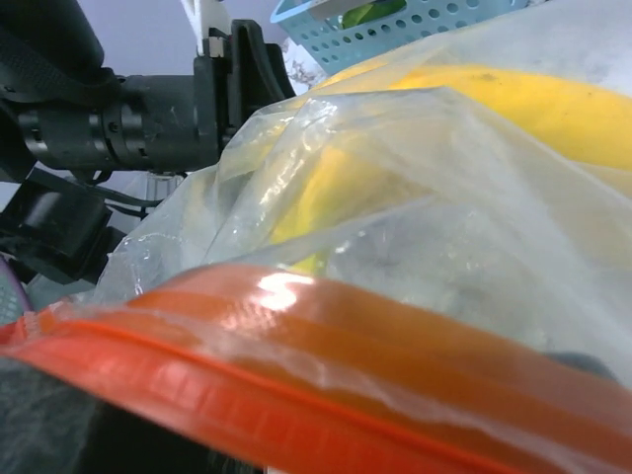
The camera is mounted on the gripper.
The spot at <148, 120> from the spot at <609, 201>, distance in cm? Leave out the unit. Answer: 21.0
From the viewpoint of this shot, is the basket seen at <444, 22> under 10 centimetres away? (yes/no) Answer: No
